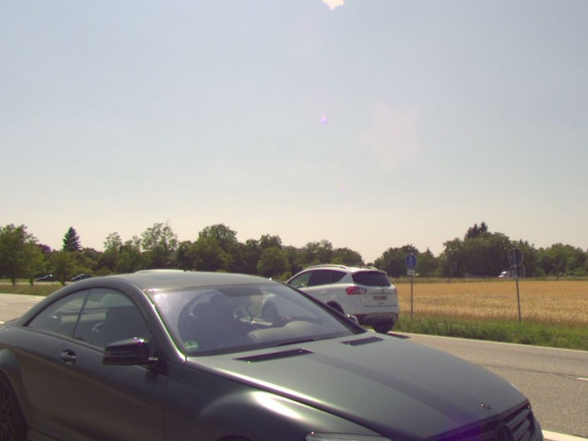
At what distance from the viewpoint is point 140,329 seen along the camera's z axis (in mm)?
5664

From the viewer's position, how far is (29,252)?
250 ft

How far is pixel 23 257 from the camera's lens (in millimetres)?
75633

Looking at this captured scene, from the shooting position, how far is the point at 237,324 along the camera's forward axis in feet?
17.5

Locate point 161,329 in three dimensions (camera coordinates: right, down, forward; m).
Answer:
(-1.18, 0.96, 5.63)

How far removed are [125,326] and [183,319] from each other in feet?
2.29

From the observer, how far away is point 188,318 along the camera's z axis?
535 centimetres

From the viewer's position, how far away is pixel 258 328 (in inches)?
209

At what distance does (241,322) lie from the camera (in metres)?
5.36

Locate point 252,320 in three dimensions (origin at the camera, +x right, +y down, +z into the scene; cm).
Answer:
(-35, 85, 531)

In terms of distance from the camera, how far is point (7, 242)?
75044 millimetres

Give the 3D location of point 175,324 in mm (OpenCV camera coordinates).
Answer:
(-995, 875, 5327)

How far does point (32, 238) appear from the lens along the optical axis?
75.6 m
